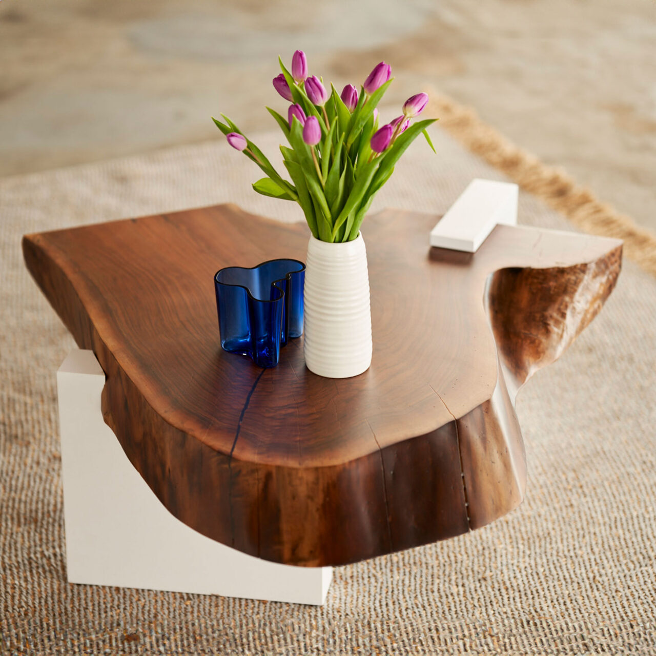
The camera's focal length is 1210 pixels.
width (the blue glass vase @ 260,308):
0.17 metres
width (the white ceramic vase @ 336,308):
0.11 metres
the white rectangular block @ 140,518 max extent:
0.60 metres
